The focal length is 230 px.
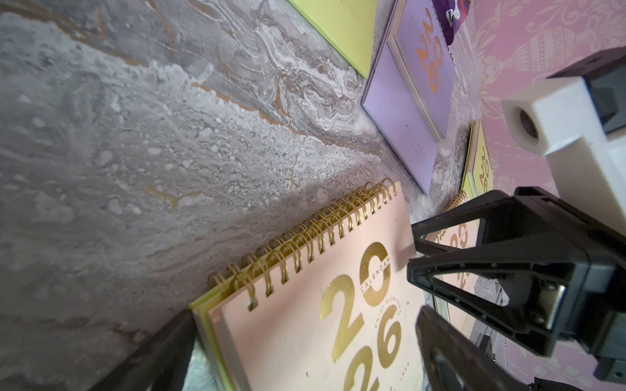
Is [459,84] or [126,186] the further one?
[459,84]

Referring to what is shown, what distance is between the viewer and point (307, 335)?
0.346 feet

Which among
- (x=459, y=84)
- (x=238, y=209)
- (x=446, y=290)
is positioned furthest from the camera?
(x=459, y=84)

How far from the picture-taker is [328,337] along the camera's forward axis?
114 millimetres

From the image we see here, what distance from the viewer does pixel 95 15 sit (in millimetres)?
78

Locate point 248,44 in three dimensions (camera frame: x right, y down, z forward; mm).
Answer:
(-36, -77, 120)

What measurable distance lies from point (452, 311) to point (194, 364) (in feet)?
1.060

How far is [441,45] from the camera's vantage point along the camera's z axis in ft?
1.014

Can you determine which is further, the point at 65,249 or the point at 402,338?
the point at 402,338

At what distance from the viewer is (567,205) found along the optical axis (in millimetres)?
150

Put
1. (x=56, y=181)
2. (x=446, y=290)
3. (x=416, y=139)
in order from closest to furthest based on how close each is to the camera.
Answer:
(x=56, y=181) < (x=446, y=290) < (x=416, y=139)

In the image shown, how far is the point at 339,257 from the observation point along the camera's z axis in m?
0.126

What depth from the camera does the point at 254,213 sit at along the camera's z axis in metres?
0.121

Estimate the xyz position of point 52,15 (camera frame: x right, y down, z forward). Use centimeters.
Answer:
(-8.6, -5.6, 7.1)

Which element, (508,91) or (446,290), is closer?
(446,290)

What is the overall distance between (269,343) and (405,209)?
13.8 cm

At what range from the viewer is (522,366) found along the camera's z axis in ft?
2.021

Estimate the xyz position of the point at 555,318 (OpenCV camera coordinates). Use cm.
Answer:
(12.6, 6.0, 12.2)

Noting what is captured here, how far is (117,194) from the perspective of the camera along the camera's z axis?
0.081 metres

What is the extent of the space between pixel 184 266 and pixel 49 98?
0.071 meters

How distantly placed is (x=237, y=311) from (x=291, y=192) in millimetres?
70

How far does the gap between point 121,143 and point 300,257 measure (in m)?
0.084
